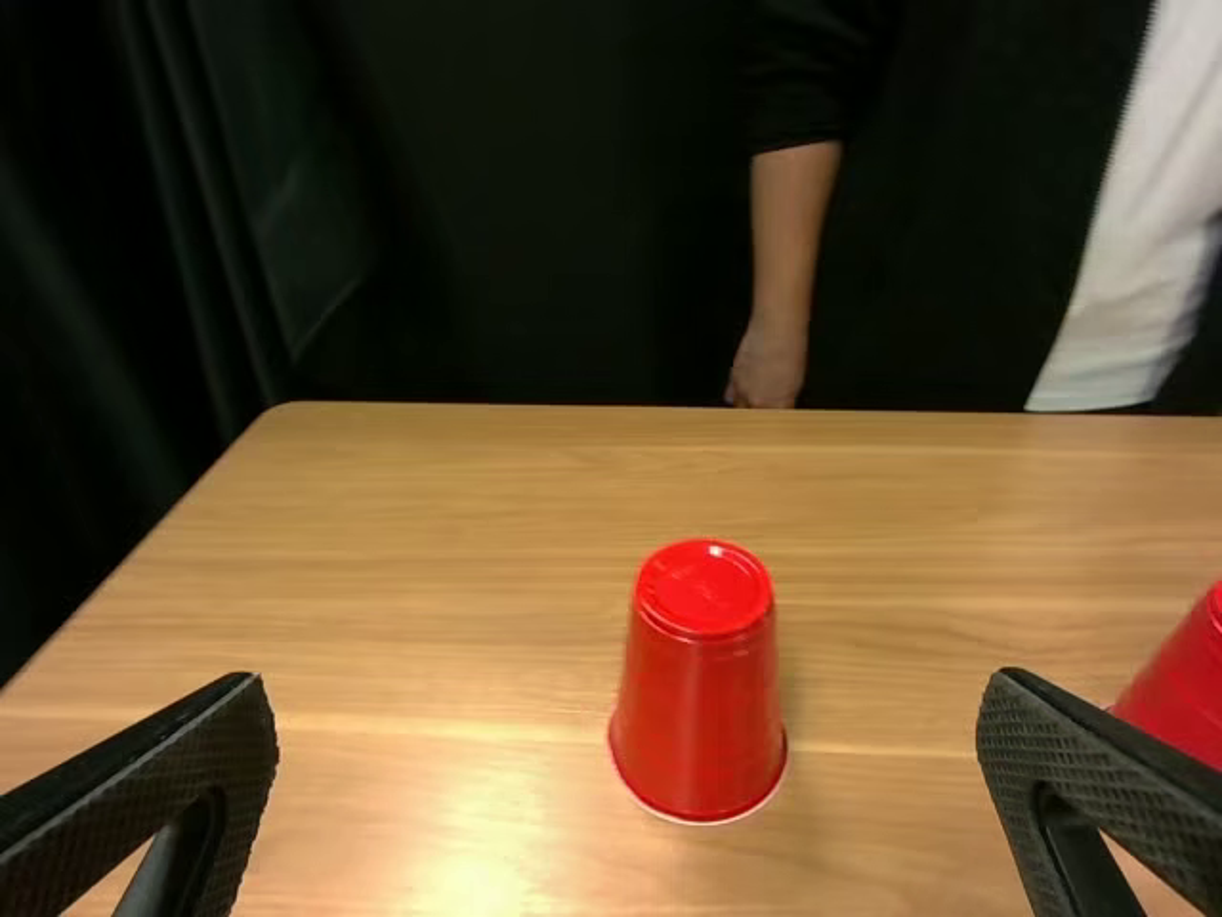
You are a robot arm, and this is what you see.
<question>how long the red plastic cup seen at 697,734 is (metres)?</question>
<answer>0.136m</answer>
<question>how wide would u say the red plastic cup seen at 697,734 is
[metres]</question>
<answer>0.071m</answer>
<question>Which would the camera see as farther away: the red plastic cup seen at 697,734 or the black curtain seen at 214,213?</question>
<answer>The black curtain</answer>
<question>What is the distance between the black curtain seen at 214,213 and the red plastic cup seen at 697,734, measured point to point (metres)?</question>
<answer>0.632m</answer>
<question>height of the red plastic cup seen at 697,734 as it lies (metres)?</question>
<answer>0.113m</answer>
